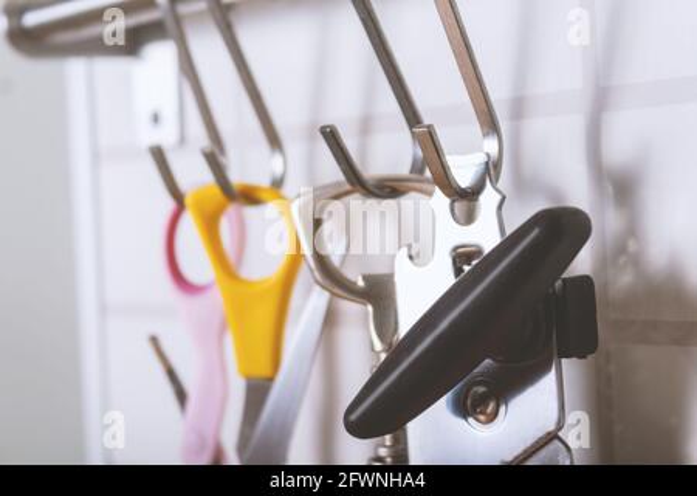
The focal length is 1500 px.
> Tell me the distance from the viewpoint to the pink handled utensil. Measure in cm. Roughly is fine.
About 71 cm.
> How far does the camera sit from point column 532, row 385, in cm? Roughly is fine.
56 cm from the camera.
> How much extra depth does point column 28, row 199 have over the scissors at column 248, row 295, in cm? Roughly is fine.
Depth difference is 20 cm.
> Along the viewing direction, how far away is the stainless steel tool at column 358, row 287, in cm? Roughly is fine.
The depth is 60 cm.
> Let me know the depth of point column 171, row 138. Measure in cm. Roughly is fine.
77 cm or so.
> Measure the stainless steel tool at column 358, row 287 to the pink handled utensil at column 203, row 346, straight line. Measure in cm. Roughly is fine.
I'd say 13 cm.
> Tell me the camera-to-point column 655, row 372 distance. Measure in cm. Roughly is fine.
It's 58 cm away.
